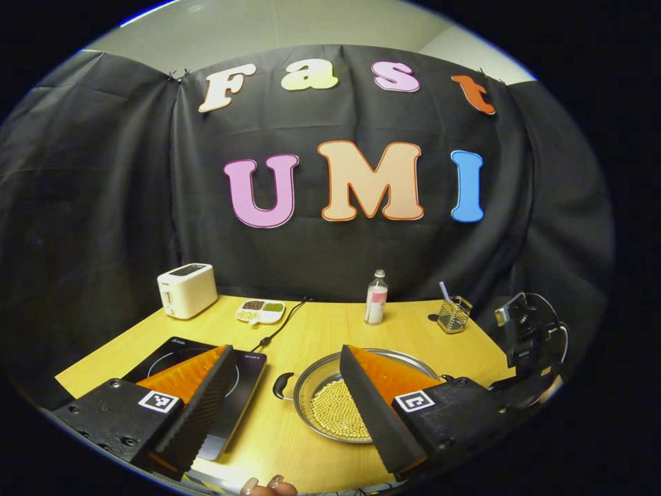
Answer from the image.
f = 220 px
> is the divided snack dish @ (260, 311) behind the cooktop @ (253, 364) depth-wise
Yes.
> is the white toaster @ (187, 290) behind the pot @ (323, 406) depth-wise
Yes.
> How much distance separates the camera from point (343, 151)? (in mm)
662 millimetres or so.
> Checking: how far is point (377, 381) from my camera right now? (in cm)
It's 10 centimetres away.
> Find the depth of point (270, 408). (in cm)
Close to 30 centimetres.
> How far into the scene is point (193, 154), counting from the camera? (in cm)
Roughly 73 centimetres.
